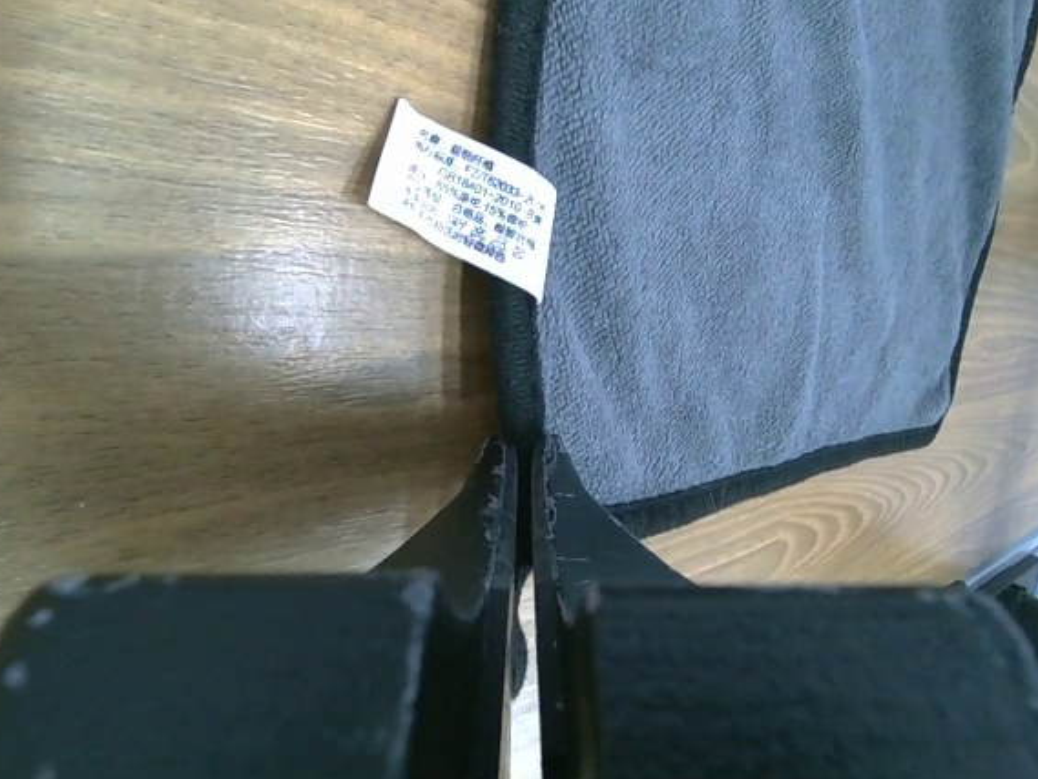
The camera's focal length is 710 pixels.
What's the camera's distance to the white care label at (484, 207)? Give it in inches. 5.2 in or so.
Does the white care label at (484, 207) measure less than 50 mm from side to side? yes
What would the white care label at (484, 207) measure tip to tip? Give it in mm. 36 mm end to end.
